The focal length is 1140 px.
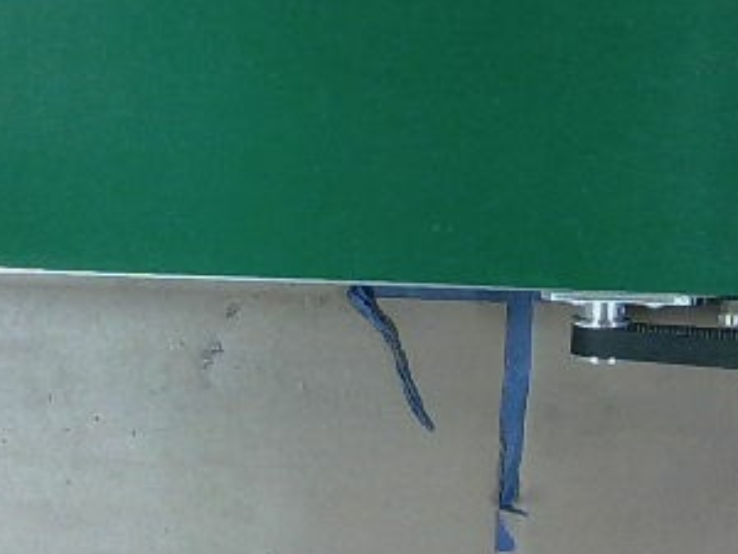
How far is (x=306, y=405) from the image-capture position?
450mm

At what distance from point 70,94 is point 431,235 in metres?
0.126

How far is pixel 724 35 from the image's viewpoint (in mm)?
357

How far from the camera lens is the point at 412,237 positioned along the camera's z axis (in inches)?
14.49

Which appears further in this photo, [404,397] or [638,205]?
[404,397]

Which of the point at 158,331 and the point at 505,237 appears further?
the point at 158,331

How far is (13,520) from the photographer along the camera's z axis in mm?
460

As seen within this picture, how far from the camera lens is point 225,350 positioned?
44.9cm

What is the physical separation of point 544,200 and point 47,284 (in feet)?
0.664

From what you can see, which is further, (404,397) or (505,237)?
(404,397)

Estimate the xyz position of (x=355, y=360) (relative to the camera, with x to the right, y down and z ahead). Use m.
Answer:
(-0.005, 0.032, 0.447)

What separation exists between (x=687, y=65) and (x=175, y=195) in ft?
0.555

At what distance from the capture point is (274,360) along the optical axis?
449mm

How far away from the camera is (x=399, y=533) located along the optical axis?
45.3 cm

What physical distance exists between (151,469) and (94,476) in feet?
0.074

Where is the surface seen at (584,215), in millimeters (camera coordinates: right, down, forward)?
(69, -20, 365)

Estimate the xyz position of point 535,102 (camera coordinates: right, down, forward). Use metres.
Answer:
(0.053, -0.056, 0.363)

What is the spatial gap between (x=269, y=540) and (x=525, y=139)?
0.640 ft

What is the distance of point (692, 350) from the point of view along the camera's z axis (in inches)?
15.11

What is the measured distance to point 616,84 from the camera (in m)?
0.361

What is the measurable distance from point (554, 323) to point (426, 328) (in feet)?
0.162
